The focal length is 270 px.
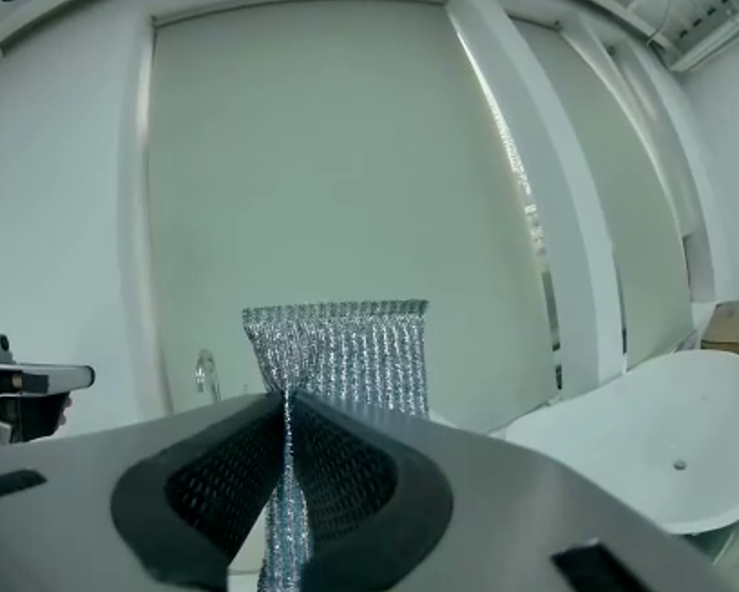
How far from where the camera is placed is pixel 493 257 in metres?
0.971

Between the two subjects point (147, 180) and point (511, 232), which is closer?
point (147, 180)

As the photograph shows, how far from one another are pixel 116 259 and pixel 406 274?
0.882m

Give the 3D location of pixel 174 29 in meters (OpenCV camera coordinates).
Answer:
(-0.813, -1.235, 0.694)

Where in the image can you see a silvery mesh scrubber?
(335, 357)

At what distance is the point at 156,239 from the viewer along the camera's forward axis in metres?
0.681

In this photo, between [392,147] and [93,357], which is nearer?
[93,357]

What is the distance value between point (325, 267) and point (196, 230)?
1.399ft

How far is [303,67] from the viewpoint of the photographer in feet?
2.755

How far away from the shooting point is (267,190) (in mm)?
783

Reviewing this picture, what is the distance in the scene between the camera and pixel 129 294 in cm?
58.8

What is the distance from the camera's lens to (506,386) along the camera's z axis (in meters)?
0.966

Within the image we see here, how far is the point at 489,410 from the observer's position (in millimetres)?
945

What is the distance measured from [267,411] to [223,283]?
2.488 ft

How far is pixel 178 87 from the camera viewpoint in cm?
70.6

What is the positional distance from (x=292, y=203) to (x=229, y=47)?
80.3cm

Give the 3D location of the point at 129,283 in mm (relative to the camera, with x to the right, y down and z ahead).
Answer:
(-680, -20, 593)
